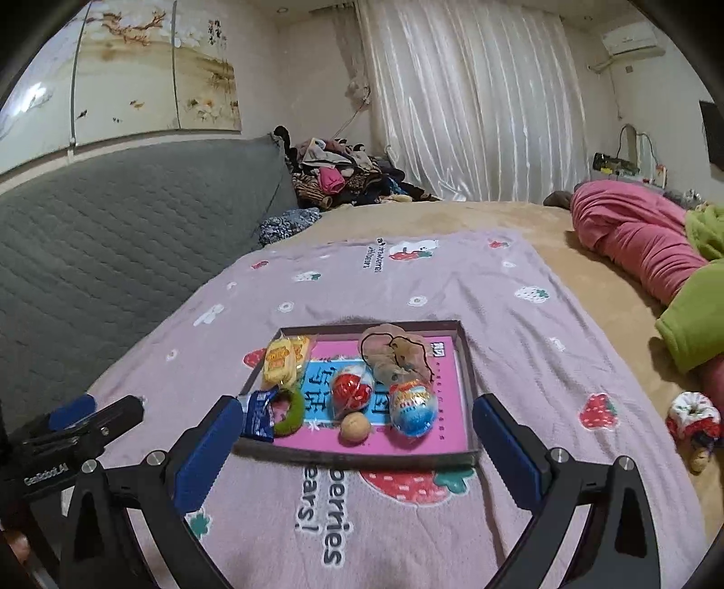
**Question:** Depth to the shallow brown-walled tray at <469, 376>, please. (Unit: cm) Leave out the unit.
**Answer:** 33.3

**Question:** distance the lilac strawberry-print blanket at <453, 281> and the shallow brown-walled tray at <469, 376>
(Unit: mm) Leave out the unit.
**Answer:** 277

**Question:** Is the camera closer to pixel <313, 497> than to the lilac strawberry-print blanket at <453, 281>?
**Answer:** yep

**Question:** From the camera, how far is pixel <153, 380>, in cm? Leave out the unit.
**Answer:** 41.8

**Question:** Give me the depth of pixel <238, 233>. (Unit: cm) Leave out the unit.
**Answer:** 108.7

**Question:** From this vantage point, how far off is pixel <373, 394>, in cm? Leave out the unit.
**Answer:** 35.6

